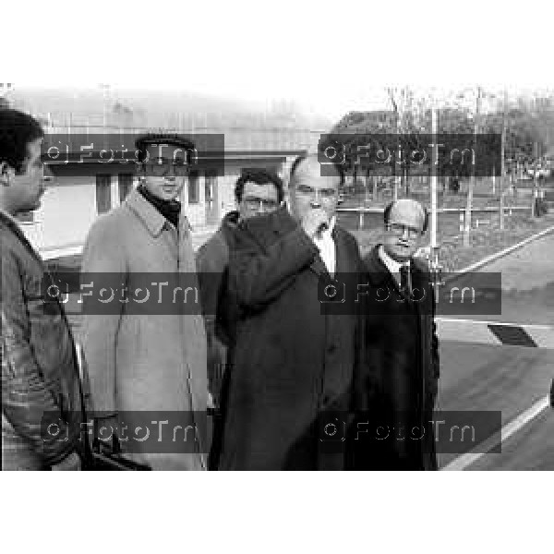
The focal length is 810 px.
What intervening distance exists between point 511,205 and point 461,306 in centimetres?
30

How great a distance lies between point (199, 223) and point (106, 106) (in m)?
0.37

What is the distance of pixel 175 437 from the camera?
214cm

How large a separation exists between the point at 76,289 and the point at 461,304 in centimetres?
101

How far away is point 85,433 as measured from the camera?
2.02 metres

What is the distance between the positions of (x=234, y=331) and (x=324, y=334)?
0.75 feet

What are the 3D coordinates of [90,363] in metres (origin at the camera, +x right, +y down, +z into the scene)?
(-0.46, 0.21, 1.99)

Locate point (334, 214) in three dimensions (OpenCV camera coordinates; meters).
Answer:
(0.14, -0.15, 1.96)

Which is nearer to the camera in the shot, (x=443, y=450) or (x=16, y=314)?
(x=16, y=314)

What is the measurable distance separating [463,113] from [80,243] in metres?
1.02

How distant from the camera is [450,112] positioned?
2078 mm

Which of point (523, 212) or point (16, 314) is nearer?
point (16, 314)

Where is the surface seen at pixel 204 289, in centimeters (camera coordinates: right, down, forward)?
(-18, 3, 205)

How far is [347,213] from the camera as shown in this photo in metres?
2.02

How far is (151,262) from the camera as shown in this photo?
199 centimetres

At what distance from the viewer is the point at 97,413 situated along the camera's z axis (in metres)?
2.04

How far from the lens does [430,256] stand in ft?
6.95

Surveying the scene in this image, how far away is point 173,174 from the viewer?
200 cm

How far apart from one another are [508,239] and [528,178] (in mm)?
217

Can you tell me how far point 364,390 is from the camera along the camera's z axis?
2.12 meters
